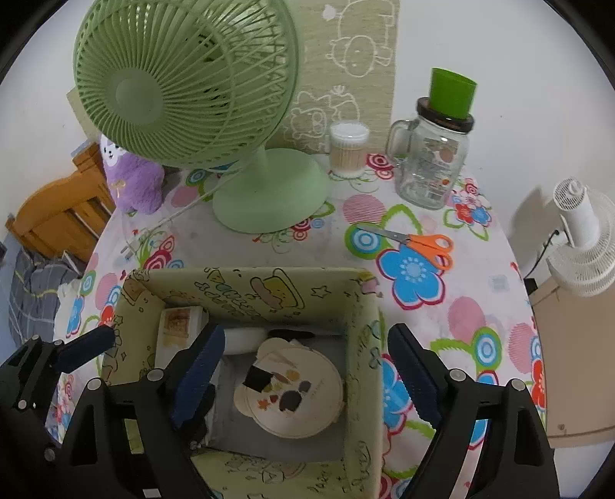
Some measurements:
Query: Estimate depth: the box at (x=365, y=345). In mm, please.
Result: 126 millimeters
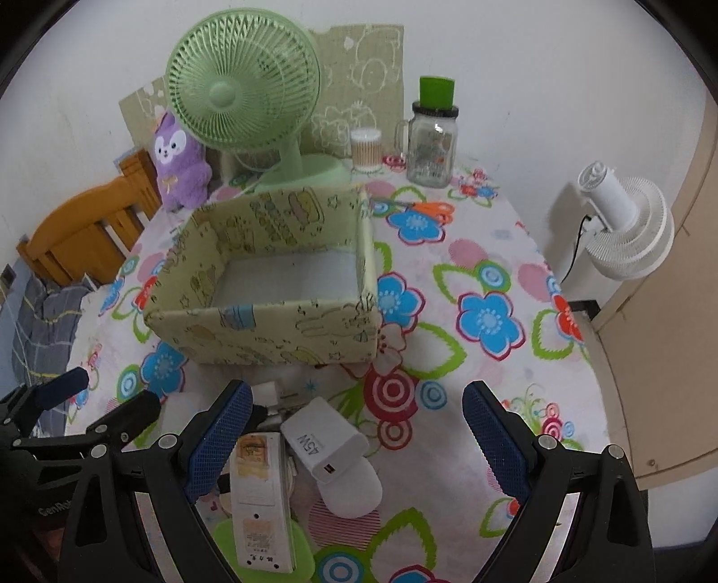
Query: Estimate depth: the green fan at (x=244, y=96). In mm, please.
Result: 223 millimeters
